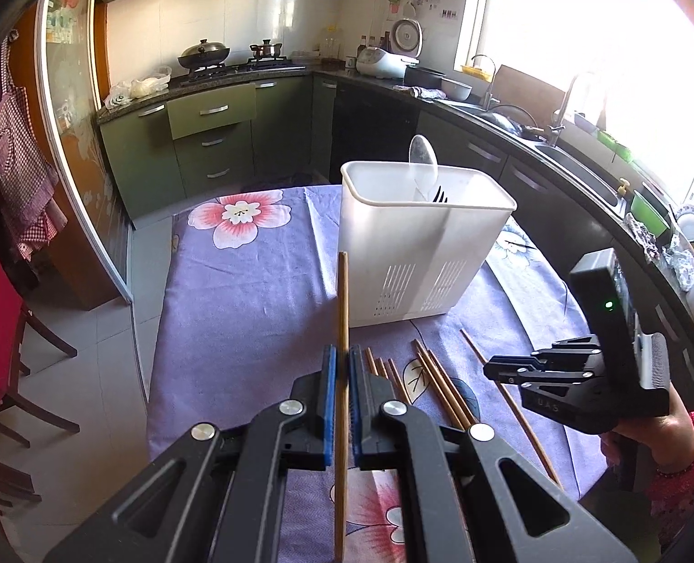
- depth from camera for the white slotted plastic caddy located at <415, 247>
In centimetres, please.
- 20.8 centimetres or so.
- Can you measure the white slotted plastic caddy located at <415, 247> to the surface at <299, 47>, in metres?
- roughly 2.275 metres
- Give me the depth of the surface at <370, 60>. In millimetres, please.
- Approximately 1115 millimetres.
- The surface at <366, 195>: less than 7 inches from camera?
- No.
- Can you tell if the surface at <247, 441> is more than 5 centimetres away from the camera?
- Yes.
